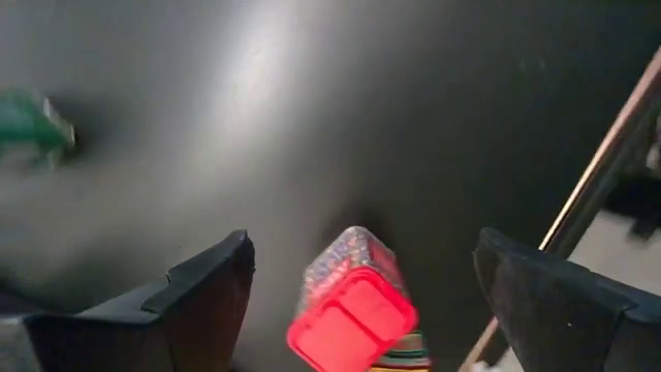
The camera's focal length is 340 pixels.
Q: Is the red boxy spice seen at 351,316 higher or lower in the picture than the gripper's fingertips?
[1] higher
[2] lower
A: 2
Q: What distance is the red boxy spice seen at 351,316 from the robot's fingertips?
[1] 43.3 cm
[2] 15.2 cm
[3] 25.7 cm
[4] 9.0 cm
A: 4
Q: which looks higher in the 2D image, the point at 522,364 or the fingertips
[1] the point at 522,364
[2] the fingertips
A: 2
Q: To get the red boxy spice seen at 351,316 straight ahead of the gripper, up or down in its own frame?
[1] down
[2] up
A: 1
